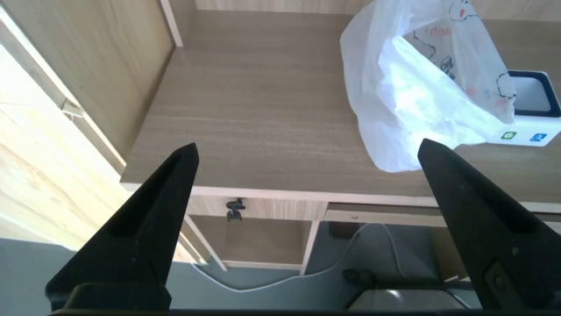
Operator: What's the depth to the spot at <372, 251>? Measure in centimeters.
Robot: 109.4 cm
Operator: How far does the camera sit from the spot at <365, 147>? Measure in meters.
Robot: 0.453 m
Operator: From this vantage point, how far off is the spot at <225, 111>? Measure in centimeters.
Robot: 50.8 cm
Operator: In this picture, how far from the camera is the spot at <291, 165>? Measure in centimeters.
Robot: 44.8 cm
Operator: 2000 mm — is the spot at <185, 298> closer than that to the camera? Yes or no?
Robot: yes
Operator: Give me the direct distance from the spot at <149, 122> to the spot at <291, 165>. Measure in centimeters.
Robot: 25.5 cm
